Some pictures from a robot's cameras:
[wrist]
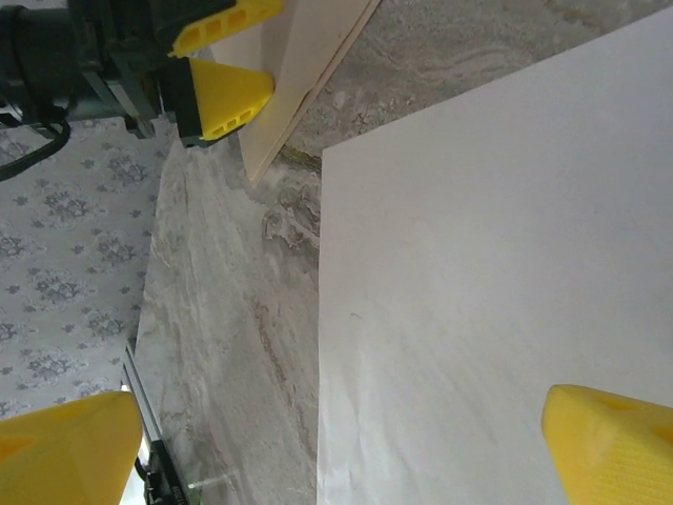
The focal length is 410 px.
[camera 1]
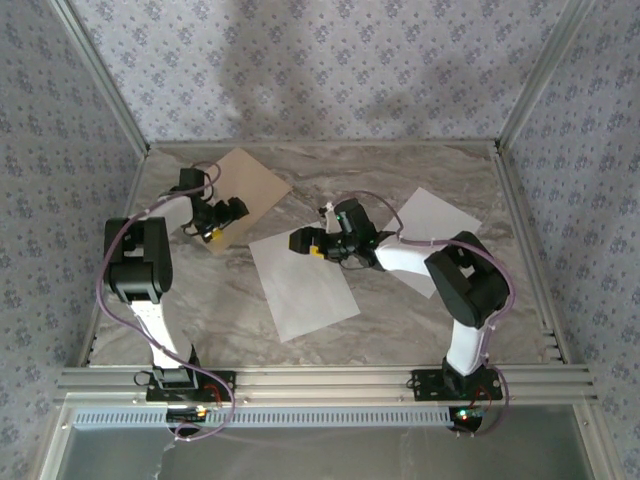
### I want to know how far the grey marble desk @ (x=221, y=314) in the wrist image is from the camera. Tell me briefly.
Roughly 14 inches from the viewpoint.

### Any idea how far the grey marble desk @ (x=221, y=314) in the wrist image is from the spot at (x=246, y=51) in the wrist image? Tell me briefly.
Around 9 inches, point to point.

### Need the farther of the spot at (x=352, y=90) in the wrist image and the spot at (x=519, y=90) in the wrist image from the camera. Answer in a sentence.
The spot at (x=352, y=90) in the wrist image sits farther back.

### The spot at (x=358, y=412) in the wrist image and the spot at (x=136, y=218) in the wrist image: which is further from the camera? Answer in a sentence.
The spot at (x=136, y=218) in the wrist image is further.

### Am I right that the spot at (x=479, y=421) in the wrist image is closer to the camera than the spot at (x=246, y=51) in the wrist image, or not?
yes

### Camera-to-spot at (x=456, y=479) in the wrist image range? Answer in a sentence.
The spot at (x=456, y=479) in the wrist image sits about 6 inches away.

